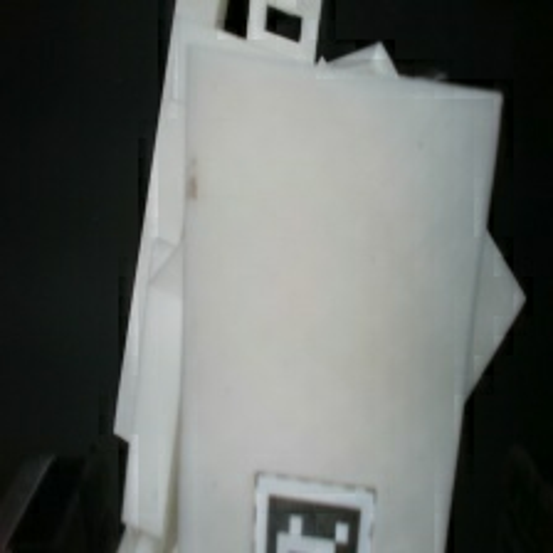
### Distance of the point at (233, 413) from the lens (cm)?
~8.3 centimetres

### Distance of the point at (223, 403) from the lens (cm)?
~8.3 centimetres

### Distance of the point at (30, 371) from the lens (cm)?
~25.4 centimetres

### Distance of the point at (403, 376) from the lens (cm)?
~8.2 centimetres

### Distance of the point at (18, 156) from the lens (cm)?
~23.3 centimetres

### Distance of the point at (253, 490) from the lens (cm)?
~8.5 centimetres

